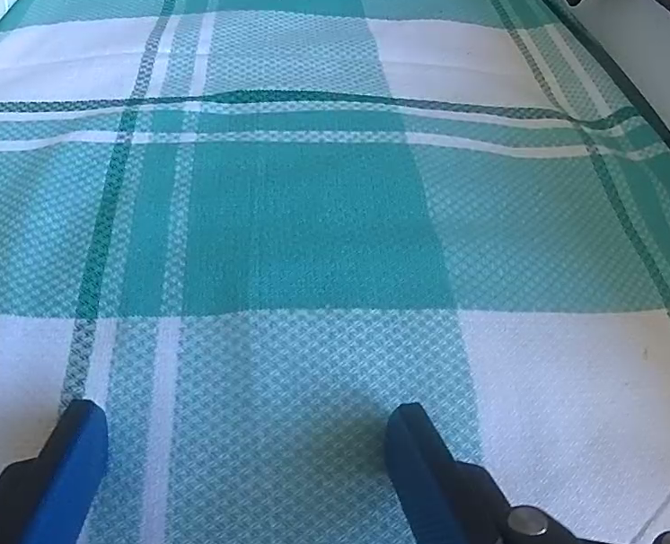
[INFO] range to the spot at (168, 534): 4.0 in
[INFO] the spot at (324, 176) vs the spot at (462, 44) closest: the spot at (324, 176)
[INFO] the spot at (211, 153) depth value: 6.8 in
